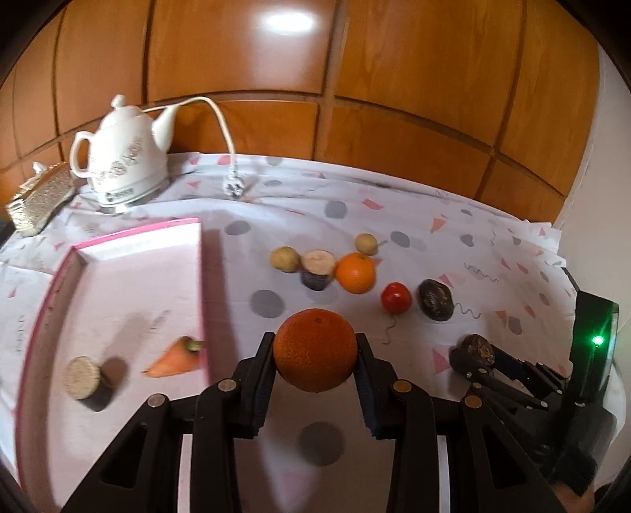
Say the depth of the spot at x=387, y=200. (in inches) I'd say 15.2 in.
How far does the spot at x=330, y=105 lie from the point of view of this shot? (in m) Around 0.363 m.
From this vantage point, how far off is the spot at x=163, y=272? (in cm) It's 21.2 cm away.
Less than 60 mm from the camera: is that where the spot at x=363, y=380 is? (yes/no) no
